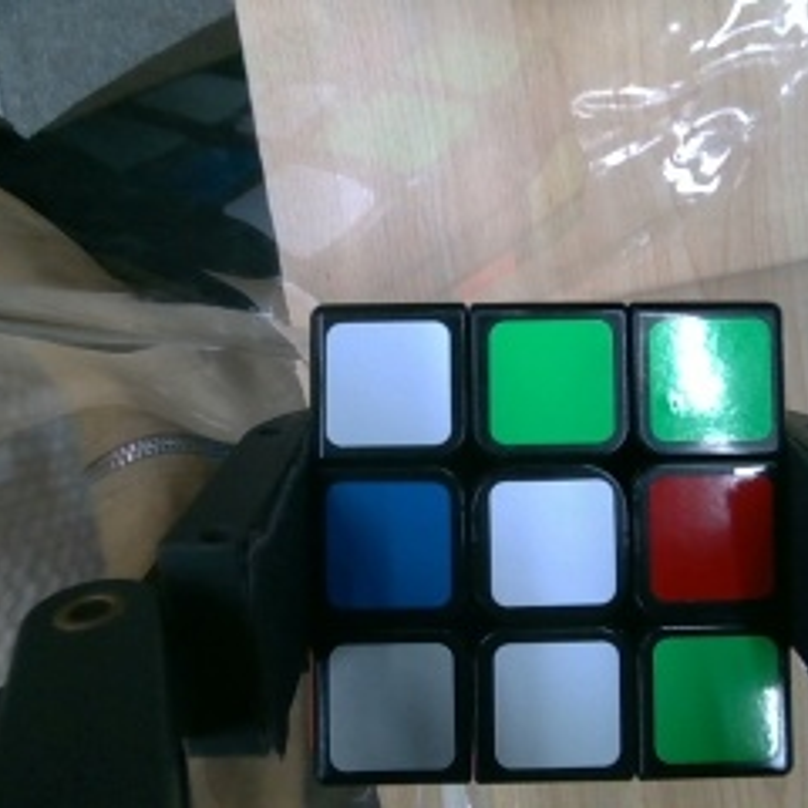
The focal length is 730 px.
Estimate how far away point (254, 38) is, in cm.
22.5
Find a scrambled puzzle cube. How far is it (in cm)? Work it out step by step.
Pixel: (550, 540)
Edge pixels: (321, 545), (776, 538)
Size in the image = sqrt((776 - 321)^2 + (545 - 538)^2) = 455 px
Physical size: about 5.5 cm
Depth = focal length * physical size / size in the image = 730 * 5.5 / 455 = 8.8 cm
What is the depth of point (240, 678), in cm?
7.0
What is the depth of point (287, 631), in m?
0.079
